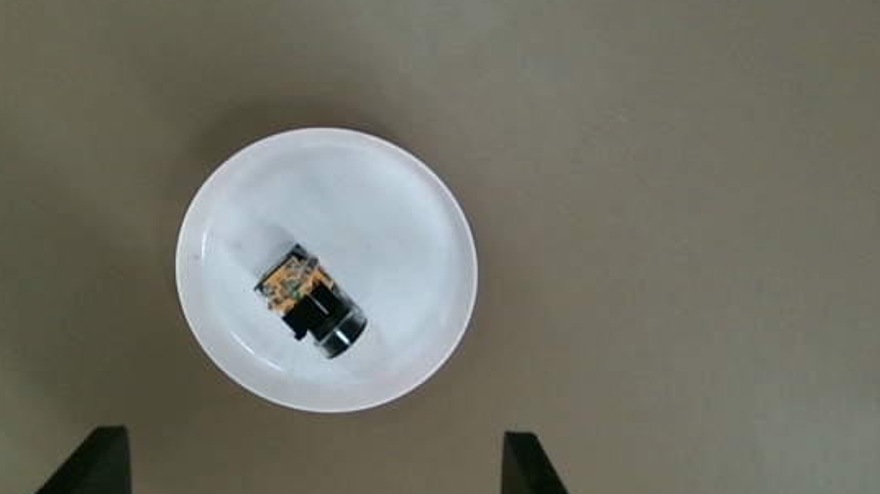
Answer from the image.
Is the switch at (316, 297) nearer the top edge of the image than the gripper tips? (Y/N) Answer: Y.
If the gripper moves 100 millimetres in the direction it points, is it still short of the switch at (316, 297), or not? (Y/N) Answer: Y
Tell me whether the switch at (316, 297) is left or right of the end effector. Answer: Left, as far as I can tell.
